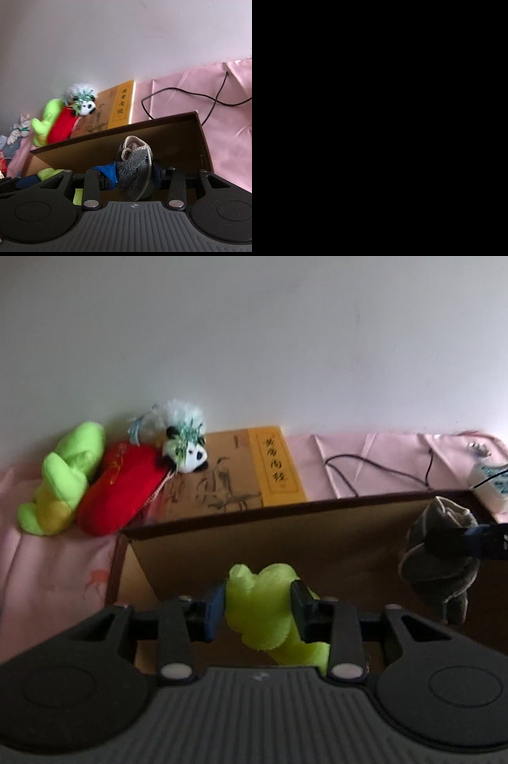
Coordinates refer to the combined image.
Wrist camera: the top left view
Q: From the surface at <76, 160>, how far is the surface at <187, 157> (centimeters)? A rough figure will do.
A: Roughly 19 centimeters in a straight line.
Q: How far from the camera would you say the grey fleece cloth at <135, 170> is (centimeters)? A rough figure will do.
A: It's 12 centimeters away.
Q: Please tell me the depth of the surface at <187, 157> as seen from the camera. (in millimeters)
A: Depth: 207 millimeters.
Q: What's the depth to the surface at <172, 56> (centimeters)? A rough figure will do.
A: It's 35 centimeters away.
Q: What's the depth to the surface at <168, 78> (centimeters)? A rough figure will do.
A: Roughly 38 centimeters.
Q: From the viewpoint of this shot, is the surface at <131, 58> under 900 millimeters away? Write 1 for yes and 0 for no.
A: 1
